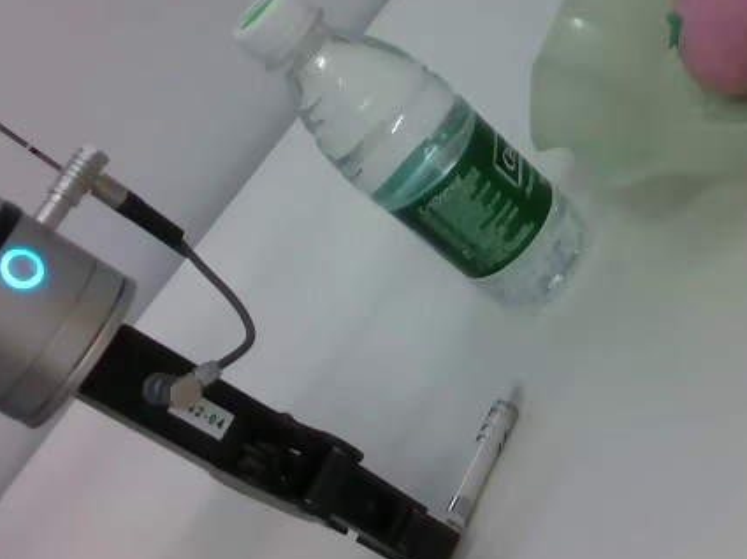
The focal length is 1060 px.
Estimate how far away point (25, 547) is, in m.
0.708
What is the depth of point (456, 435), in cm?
46.6
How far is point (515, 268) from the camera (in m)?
0.472
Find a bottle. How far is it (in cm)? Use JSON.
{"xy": [422, 162], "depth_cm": 44.1}
